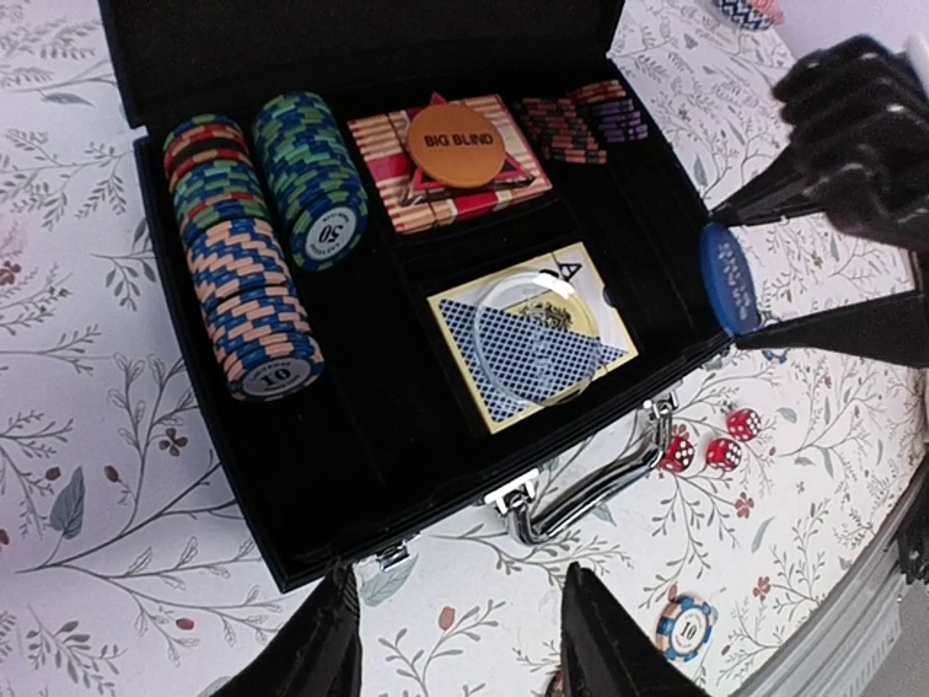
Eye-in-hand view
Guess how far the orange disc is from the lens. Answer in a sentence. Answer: It's about 21.9cm away.
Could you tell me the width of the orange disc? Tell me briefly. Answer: Around 4.7cm across.
